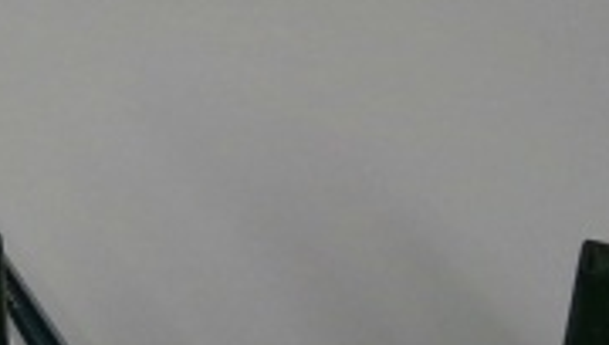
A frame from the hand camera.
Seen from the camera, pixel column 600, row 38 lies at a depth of 25.6 cm.
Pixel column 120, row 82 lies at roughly 22.6 cm from the camera.
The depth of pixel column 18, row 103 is 21.8 cm.
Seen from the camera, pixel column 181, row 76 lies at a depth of 23.0 cm.
